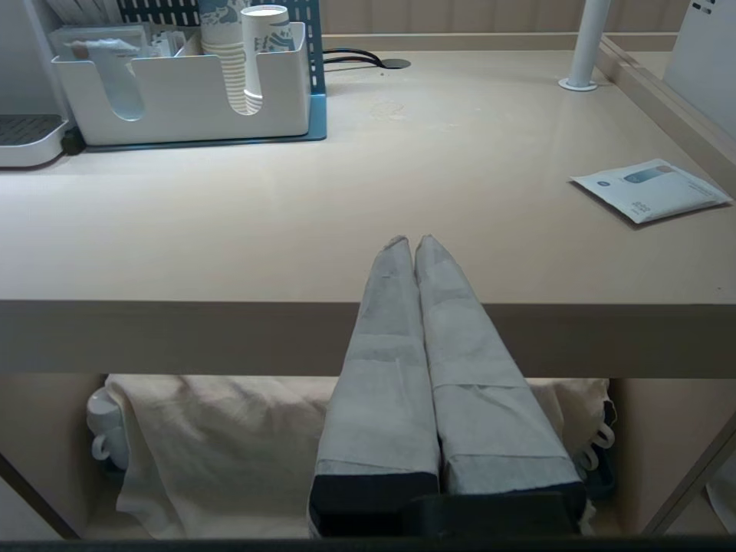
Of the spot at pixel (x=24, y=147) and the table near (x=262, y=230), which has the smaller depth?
the table near (x=262, y=230)
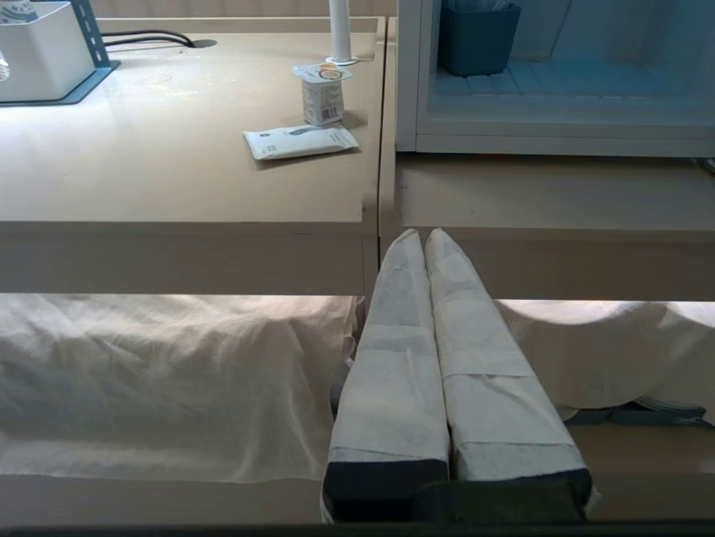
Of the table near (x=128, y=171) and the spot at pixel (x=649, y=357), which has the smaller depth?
the table near (x=128, y=171)
